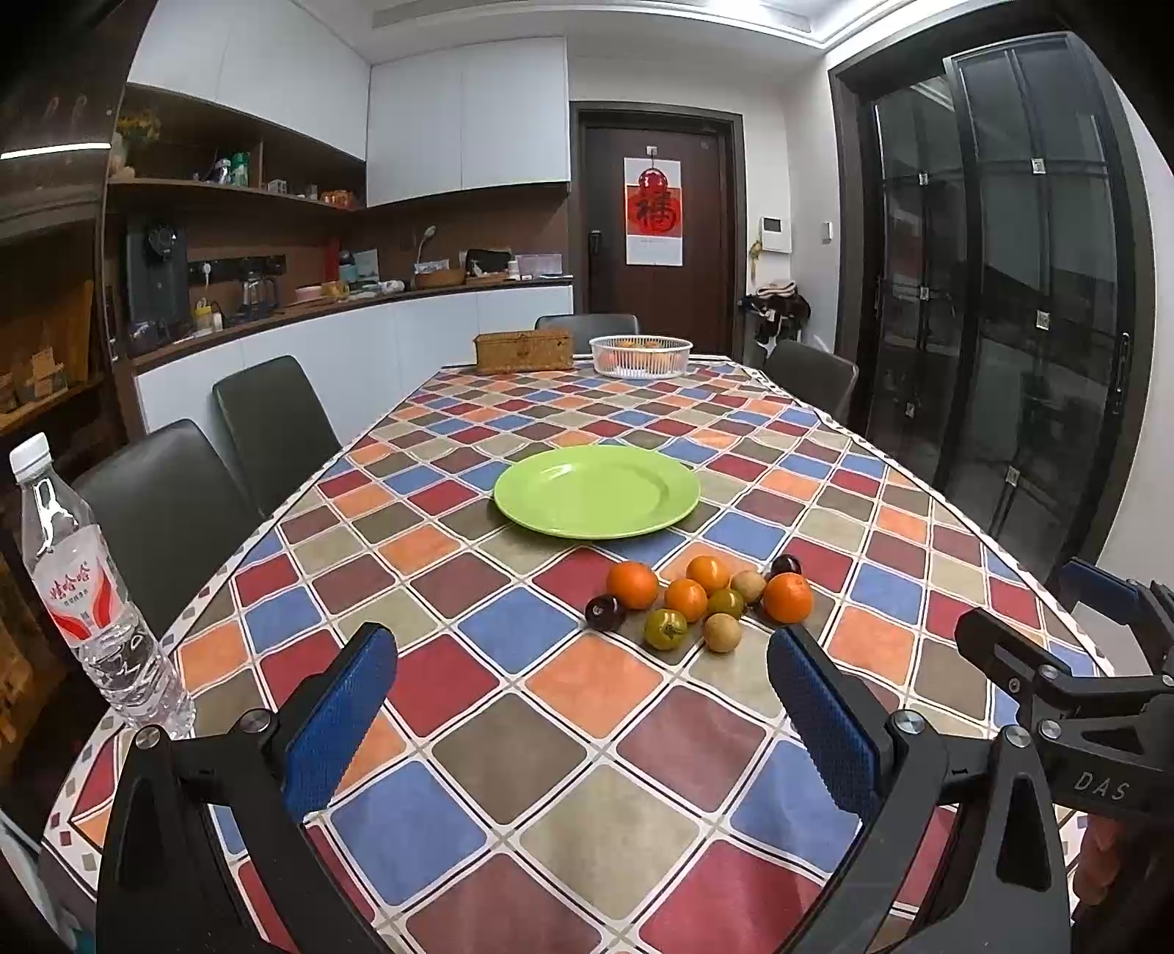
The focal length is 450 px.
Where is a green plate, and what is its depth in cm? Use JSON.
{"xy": [593, 492], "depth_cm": 50.5}
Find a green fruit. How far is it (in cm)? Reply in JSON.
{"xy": [666, 627], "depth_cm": 29.0}
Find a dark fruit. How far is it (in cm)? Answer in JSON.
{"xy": [605, 610], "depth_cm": 31.0}
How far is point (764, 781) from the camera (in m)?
0.199
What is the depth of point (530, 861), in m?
0.166
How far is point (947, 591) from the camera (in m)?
0.318
